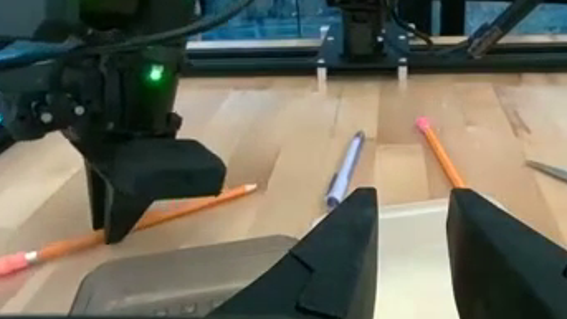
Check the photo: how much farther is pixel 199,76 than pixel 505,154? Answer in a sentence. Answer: Measured from the camera, pixel 199,76 sits behind pixel 505,154 by 28.4 cm.
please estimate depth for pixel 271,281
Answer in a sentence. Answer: The range from the camera to pixel 271,281 is 7.0 cm.
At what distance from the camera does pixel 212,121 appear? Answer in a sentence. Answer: Pixel 212,121 is at a depth of 62.7 cm.
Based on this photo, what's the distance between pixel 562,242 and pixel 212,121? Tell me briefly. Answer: Straight-line distance, pixel 562,242 to pixel 212,121: 39.7 cm.
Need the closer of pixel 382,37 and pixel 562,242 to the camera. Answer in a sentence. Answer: Between pixel 382,37 and pixel 562,242, the one closer to the camera is pixel 562,242.
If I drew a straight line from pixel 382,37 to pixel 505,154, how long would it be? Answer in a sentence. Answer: The segment joining pixel 382,37 and pixel 505,154 has a length of 29.3 cm.
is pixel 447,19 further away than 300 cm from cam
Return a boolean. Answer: False
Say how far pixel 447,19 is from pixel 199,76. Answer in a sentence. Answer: Taking depth into account, pixel 447,19 and pixel 199,76 are 59.6 cm apart.
